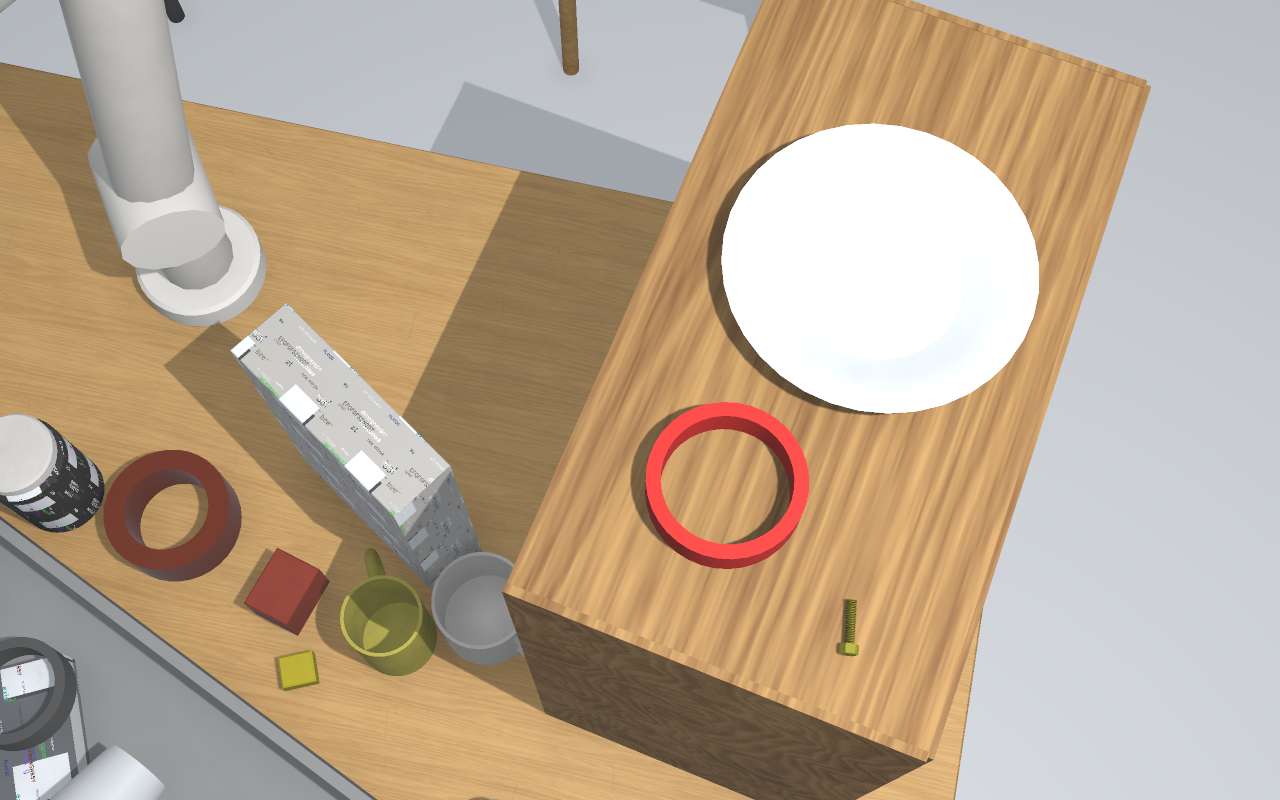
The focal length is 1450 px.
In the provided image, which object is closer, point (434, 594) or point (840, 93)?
point (840, 93)

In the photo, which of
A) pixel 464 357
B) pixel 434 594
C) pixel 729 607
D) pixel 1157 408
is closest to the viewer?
pixel 729 607

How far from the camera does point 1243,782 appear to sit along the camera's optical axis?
211.2 cm

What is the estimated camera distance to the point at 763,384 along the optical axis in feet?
2.858

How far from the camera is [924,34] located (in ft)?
3.134

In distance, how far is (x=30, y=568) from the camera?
4.428 feet

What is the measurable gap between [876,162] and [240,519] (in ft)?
2.439

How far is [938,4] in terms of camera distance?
2.555m

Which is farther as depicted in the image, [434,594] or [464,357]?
[464,357]

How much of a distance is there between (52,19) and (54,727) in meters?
1.664

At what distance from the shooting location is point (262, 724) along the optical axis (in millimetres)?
1234

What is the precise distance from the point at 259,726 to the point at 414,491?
30.2cm

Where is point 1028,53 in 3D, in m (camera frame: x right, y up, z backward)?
(0.254, 0.227, -0.951)

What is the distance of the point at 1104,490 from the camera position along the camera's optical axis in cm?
225.8

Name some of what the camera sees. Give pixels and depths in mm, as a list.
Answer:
- bolt [850,630]: 815 mm

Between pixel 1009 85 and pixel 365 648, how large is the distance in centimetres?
75.7

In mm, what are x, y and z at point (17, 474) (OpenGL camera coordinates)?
(-533, -64, -1245)

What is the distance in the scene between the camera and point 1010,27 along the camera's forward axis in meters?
2.541
